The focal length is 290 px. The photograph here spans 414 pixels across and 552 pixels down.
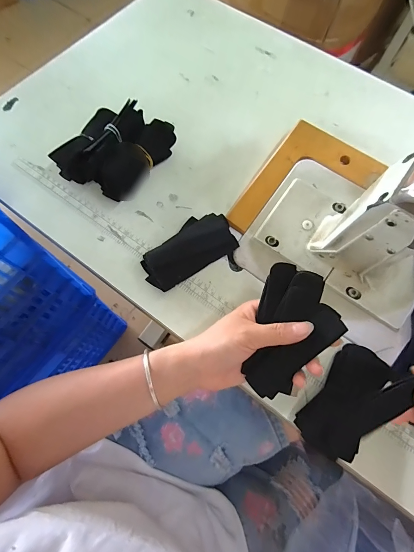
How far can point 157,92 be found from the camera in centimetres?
46.3

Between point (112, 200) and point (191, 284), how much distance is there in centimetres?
16.0

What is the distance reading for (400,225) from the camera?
218mm

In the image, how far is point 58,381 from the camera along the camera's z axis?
0.316 meters

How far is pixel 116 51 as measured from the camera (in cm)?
47.9

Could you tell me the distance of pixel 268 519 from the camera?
45.0 cm

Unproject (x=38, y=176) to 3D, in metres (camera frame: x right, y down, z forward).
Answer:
(-0.235, -0.139, 0.406)

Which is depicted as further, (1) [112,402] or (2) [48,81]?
(2) [48,81]

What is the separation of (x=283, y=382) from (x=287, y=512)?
0.323 metres

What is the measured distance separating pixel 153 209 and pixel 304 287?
0.751 ft

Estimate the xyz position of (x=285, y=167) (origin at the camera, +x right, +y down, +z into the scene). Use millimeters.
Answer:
(107, -148, 397)

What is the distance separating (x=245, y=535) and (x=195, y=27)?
0.832 metres

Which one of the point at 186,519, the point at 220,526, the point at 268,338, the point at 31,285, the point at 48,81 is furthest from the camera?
the point at 31,285

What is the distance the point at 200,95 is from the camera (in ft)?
1.536

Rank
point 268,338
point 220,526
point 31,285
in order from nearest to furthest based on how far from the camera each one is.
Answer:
point 268,338, point 220,526, point 31,285

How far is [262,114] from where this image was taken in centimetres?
46.9

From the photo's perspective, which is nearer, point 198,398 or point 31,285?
point 198,398

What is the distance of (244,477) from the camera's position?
482mm

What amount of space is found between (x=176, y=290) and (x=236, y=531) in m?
0.347

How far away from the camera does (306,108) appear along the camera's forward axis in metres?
0.469

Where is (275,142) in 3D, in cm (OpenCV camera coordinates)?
(10.4, -20.3, 44.4)

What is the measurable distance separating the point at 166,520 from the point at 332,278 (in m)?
0.333

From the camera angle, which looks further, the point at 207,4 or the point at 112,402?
the point at 207,4
